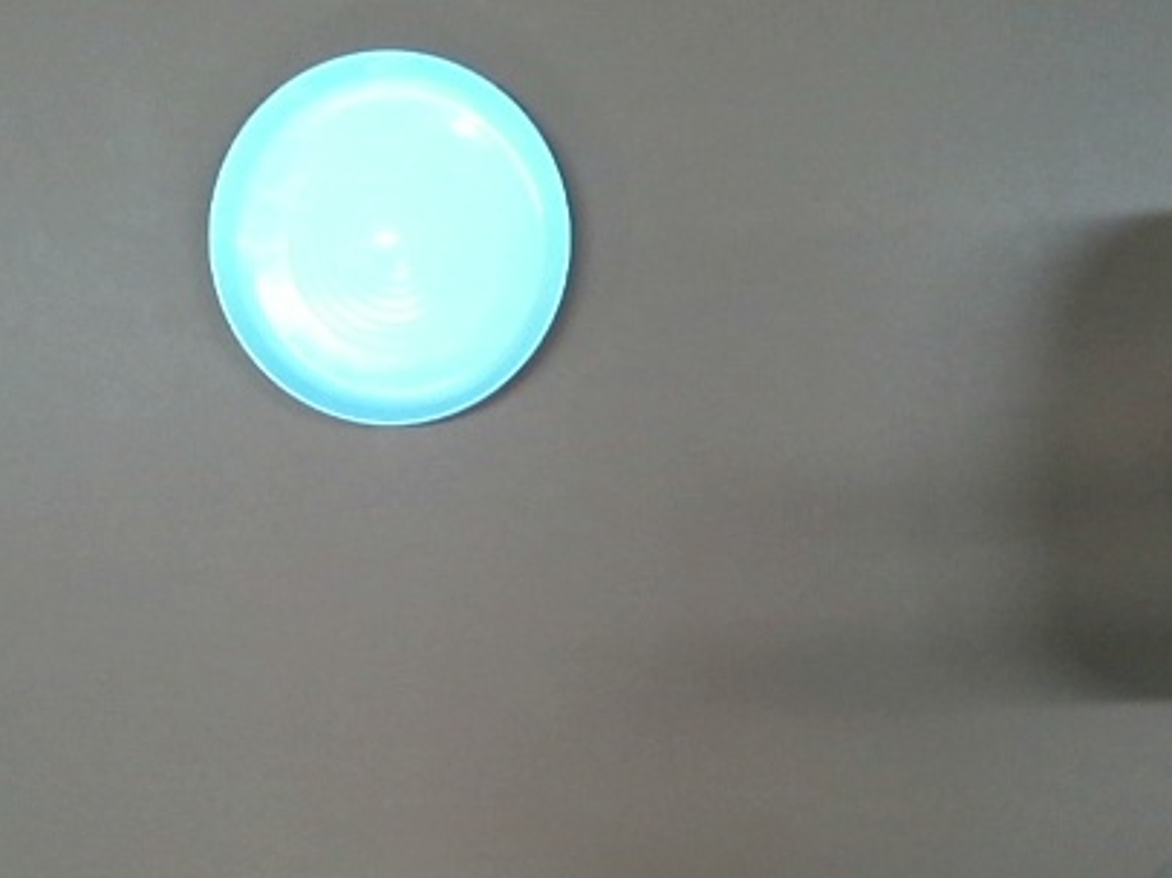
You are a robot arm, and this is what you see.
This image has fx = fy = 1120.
The blue plate — how wide is it in reality?
(A) 0.436 meters (B) 0.283 meters (C) 0.183 meters

C

